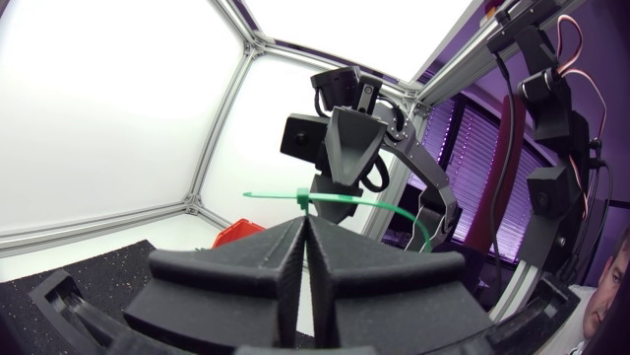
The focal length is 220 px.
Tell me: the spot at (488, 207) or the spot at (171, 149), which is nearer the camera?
the spot at (171, 149)
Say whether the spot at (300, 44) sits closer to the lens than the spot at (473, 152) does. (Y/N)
Y
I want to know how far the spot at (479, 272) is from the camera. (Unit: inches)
31.8 inches
